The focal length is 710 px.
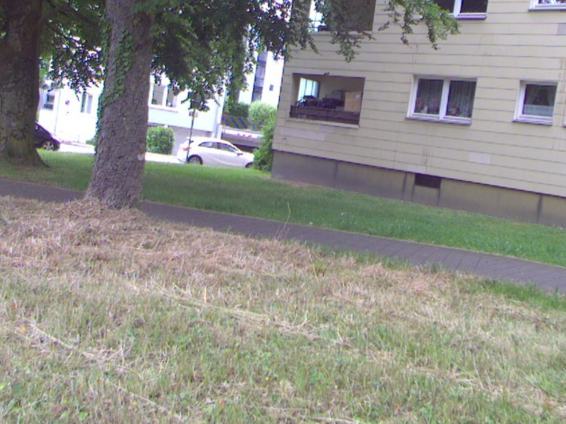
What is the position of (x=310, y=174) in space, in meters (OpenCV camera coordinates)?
(0.83, -1.10, 21.62)

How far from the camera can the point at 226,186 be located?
58.6ft

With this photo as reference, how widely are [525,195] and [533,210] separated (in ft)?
1.33

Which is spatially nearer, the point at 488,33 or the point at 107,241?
the point at 107,241

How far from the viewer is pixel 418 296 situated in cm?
619

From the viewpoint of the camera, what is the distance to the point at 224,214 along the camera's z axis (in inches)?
466

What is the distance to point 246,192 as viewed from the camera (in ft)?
54.3

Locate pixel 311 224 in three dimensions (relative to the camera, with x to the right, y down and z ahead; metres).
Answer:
(0.48, 0.19, 11.77)

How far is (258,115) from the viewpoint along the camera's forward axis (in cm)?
5177

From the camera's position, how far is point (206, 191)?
1572 cm

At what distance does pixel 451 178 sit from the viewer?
1837 centimetres

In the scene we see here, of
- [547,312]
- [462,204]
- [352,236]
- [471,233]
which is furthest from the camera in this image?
[462,204]

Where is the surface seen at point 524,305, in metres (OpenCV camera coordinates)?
(2.28, 0.85, 6.78)

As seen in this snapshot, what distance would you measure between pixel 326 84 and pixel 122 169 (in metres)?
16.2

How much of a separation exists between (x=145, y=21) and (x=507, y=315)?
4825mm

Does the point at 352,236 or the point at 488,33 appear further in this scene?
the point at 488,33

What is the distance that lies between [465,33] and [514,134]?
9.56ft

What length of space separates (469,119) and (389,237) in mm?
8114

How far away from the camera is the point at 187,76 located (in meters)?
17.6

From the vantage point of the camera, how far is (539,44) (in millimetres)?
16817

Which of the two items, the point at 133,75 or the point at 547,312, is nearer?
the point at 547,312

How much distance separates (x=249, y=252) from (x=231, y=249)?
187 millimetres

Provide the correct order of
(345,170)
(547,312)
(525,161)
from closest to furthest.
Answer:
(547,312), (525,161), (345,170)
